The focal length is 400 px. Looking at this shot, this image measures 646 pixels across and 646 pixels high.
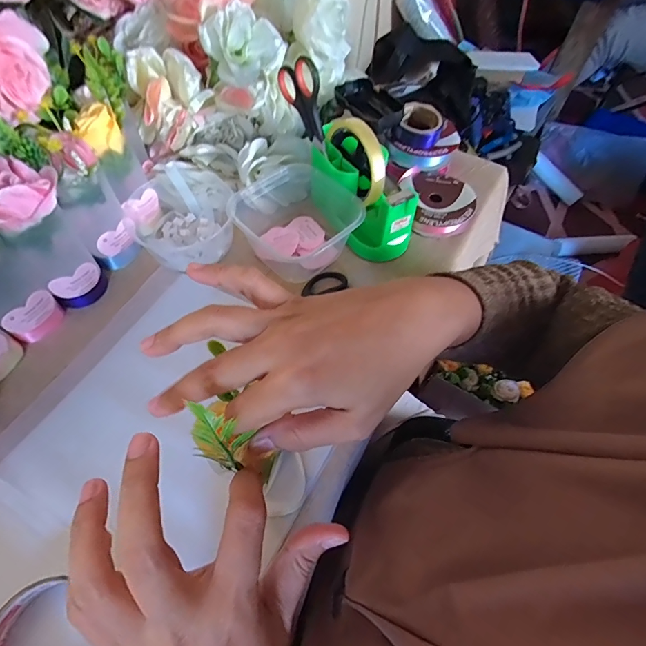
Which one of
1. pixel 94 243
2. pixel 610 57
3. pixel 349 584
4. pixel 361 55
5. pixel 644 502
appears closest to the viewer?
pixel 644 502

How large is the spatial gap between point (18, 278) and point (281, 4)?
0.44m

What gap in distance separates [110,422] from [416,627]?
281 millimetres

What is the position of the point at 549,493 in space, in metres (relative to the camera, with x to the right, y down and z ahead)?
(0.128, 0.097, 0.224)

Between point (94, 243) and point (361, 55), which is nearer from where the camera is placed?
point (94, 243)

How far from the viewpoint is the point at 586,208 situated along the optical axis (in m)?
1.34

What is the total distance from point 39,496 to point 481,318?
1.171ft

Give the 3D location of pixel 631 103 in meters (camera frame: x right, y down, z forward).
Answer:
(1.231, -0.875, 1.579)

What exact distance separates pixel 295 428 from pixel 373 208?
312 mm

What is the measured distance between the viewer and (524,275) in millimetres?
319

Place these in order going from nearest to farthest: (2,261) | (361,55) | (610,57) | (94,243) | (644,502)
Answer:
(644,502)
(2,261)
(94,243)
(361,55)
(610,57)

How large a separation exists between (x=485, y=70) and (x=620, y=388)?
1.13 m

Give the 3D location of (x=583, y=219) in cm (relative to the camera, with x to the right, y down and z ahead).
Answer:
(87.8, -34.8, 133.3)

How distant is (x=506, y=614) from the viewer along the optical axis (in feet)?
0.64

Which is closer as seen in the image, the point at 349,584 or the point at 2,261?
the point at 349,584

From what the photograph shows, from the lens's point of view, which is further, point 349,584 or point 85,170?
point 85,170

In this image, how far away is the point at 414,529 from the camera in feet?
0.96

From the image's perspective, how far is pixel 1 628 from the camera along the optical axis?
26.2 cm

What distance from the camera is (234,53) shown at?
429mm

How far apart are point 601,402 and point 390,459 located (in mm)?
214

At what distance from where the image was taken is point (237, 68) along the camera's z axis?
1.355ft

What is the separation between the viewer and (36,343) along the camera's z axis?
38.4 centimetres

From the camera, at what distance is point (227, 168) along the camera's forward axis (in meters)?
0.47
